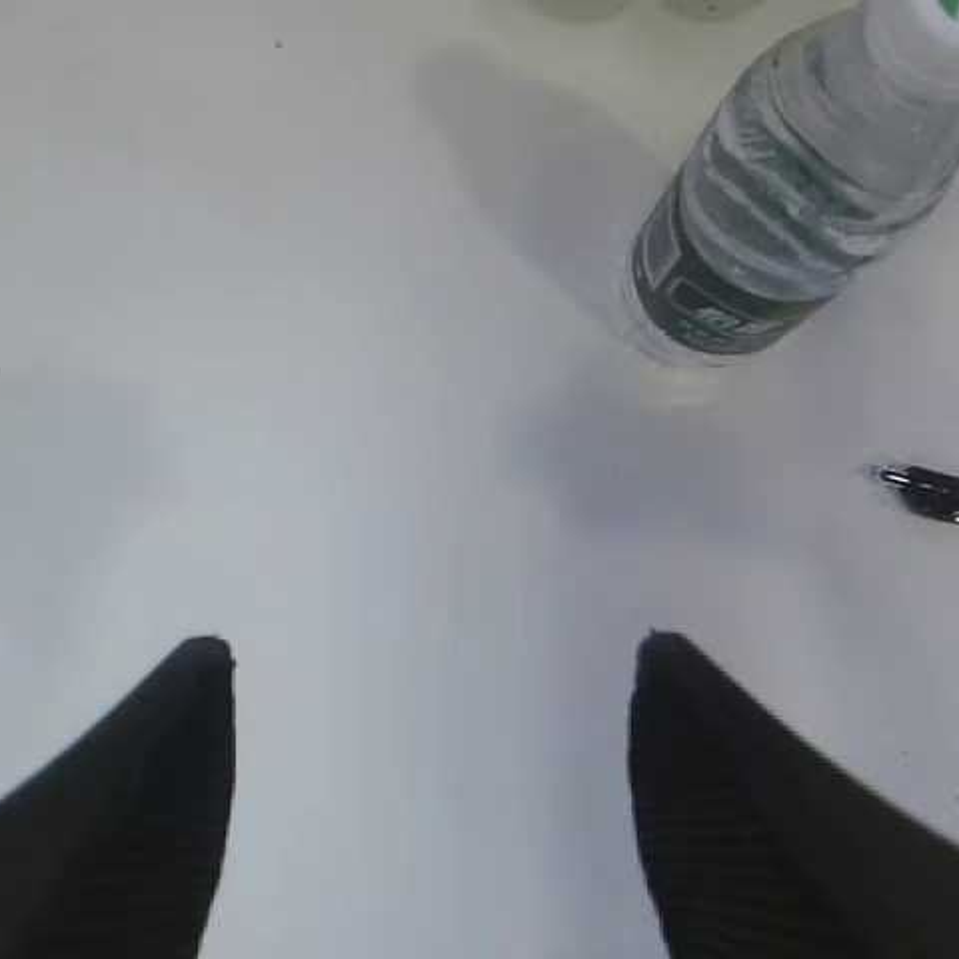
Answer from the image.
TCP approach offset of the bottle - 131 mm.
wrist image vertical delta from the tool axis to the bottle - Up by 56 mm.
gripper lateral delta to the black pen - Right by 177 mm.
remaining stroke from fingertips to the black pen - 212 mm.
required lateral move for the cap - Right.
